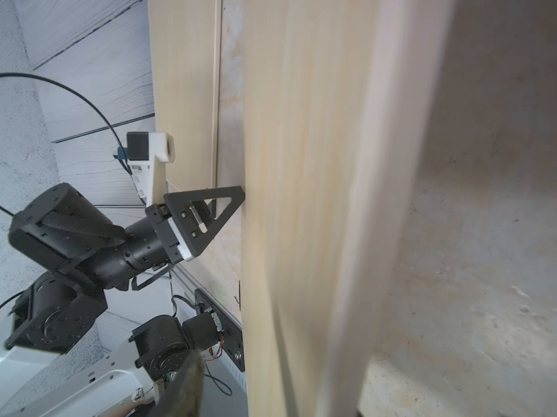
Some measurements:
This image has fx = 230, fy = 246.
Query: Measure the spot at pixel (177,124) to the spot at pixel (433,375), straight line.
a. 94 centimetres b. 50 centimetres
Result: b
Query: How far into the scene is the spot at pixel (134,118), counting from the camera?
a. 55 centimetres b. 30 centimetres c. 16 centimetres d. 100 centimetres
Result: a
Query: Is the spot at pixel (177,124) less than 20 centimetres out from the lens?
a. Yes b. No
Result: b
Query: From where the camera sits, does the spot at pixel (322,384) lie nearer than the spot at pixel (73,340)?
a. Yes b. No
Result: a
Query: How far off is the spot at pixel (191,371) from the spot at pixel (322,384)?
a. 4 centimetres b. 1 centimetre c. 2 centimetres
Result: a
